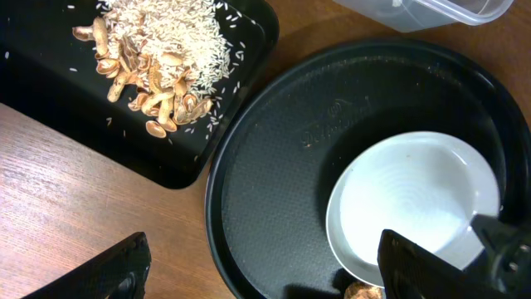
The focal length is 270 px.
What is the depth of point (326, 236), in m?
0.319
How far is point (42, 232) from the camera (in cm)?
29.9
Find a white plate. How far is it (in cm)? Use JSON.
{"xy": [413, 188], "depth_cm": 30.7}
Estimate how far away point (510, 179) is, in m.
0.311
